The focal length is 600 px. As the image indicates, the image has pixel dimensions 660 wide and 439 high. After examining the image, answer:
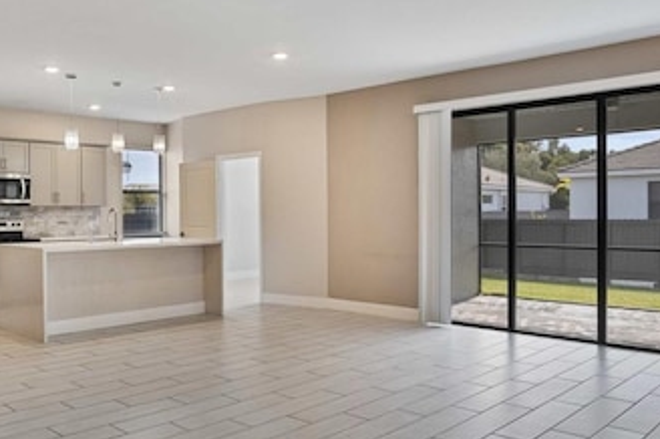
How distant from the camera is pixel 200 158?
31.1 ft

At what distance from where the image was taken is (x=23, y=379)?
4.30 metres

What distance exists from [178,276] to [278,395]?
327cm

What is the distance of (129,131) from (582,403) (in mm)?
7833

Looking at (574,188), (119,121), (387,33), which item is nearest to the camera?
(387,33)

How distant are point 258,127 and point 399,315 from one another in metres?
3.37

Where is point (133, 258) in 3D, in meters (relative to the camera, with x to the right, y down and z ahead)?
(-2.26, 0.45, 6.61)

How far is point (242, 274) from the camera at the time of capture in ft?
36.8

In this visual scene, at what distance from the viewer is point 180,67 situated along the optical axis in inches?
250

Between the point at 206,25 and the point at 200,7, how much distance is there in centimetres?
45

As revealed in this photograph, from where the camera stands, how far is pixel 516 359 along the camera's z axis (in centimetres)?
563

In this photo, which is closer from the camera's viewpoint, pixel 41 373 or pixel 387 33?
pixel 41 373

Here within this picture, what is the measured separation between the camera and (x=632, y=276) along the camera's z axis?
21.7 feet

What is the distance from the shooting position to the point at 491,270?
278 inches

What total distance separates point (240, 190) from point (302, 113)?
10.7 feet

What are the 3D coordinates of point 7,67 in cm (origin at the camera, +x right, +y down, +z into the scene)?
(-343, -162, 591)

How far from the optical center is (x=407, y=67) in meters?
6.81

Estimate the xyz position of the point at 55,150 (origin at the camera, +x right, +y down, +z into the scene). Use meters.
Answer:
(-4.16, -1.06, 8.52)

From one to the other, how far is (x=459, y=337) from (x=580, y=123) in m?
2.45

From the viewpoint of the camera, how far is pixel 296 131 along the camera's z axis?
8383 mm

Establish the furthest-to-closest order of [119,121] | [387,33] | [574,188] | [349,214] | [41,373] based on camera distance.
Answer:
1. [119,121]
2. [349,214]
3. [574,188]
4. [387,33]
5. [41,373]

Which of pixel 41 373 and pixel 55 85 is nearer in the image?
pixel 41 373

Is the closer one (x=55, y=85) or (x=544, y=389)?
(x=544, y=389)
